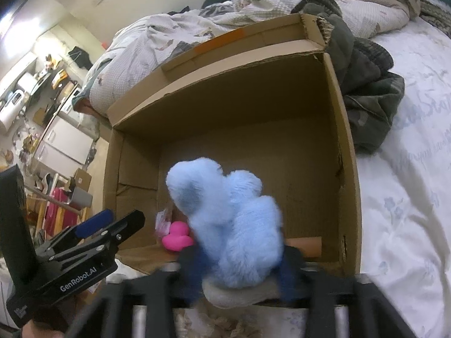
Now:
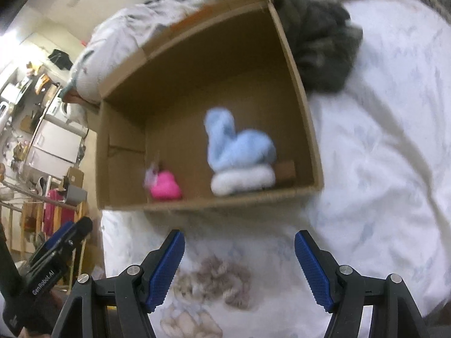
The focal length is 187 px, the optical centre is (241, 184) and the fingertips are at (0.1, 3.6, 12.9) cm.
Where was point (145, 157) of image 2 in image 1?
[158, 196]
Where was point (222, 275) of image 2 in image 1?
out of view
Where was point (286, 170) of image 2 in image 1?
[312, 248]
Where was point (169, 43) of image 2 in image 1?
[195, 75]
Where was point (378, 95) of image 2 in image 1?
[413, 162]
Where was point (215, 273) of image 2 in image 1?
[226, 337]
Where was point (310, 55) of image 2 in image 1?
[353, 112]
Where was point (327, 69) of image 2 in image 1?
[367, 128]
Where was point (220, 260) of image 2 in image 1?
[233, 325]
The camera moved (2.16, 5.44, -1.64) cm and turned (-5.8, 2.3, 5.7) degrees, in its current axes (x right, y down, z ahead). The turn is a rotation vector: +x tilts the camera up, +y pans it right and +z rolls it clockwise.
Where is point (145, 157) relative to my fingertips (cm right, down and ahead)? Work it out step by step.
In image 1: (158, 196)
Lens distortion: too large to triangulate
Depth ≈ 30.8 cm
Right of the camera ≈ -17.4 cm
Down from the camera ≈ -5.0 cm
Offset = (right, down, depth) - fingertips = (-17.4, -5.0, 30.8) - (0.1, 3.6, 12.9) = (-17.5, -8.6, 17.9) cm
Would closing now pinch that exact spot? no
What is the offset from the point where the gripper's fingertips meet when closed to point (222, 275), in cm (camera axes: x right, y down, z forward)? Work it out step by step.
In image 1: out of view, so can't triangulate
Depth ≈ 19.1 cm
Right of the camera ≈ -2.0 cm
Down from the camera ≈ 10.1 cm
Offset = (right, down, depth) - fingertips = (-2.0, 10.1, 19.1) - (0.1, 3.6, 12.9) = (-2.1, 6.5, 6.2) cm
Would closing now pinch that exact spot? no
